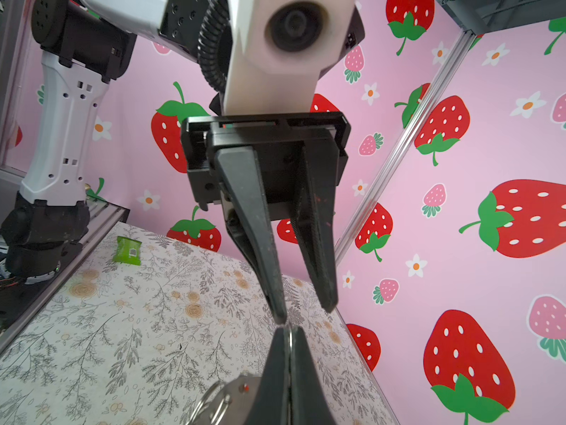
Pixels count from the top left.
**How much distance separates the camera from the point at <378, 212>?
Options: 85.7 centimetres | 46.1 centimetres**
85.7 centimetres

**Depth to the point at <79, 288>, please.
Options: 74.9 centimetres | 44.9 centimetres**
44.9 centimetres

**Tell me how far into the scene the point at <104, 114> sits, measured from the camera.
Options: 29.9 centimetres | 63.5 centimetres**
63.5 centimetres

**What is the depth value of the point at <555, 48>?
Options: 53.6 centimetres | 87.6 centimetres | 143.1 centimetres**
53.6 centimetres

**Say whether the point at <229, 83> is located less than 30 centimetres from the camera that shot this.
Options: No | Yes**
Yes

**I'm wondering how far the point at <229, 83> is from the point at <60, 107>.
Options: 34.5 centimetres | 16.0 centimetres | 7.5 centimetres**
34.5 centimetres

